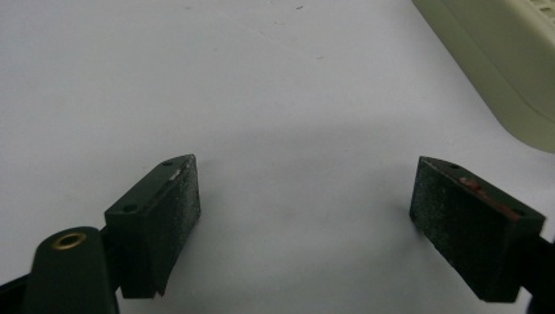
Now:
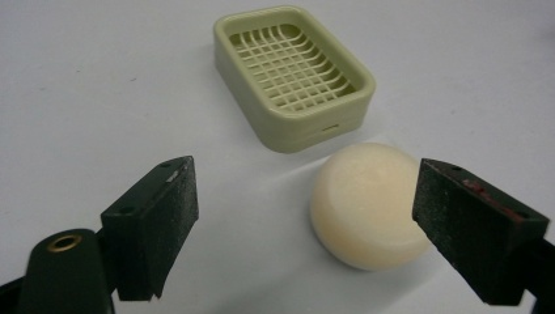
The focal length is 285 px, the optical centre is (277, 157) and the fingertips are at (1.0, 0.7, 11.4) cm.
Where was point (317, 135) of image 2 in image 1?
out of view
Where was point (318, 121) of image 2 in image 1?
out of view
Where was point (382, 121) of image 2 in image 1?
out of view
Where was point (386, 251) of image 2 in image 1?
out of view
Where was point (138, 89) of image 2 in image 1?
[306, 21]
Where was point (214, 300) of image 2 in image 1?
out of view
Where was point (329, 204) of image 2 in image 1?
out of view
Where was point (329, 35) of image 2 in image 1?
out of view
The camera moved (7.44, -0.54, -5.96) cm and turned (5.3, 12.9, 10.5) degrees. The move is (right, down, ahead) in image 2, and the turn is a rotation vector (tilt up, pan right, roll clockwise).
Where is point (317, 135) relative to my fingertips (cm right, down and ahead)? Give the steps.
Match in image 1: out of view, so can't triangulate
Depth by eye ≈ 19.2 cm
Right of the camera = (x − centre x) × depth / focal length = (317 − 277) × 19.2 / 285 = 2.7 cm
Down from the camera = (y − centre y) × depth / focal length = (135 − 157) × 19.2 / 285 = -1.5 cm
Offset = (right, down, depth) − fingertips = (2.7, -1.5, 19.2) − (1.0, 0.7, 11.4) = (1.7, -2.2, 7.8) cm
Is that point where the fingertips would close? no
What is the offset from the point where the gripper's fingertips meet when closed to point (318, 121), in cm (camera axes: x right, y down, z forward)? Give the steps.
Match in image 1: out of view, so can't triangulate
Depth by eye ≈ 18.1 cm
Right of the camera = (x − centre x) × depth / focal length = (318 − 277) × 18.1 / 285 = 2.6 cm
Down from the camera = (y − centre y) × depth / focal length = (121 − 157) × 18.1 / 285 = -2.3 cm
Offset = (right, down, depth) − fingertips = (2.6, -2.3, 18.1) − (1.0, 0.7, 11.4) = (1.6, -3.0, 6.7) cm
Is that point where the fingertips would close? no
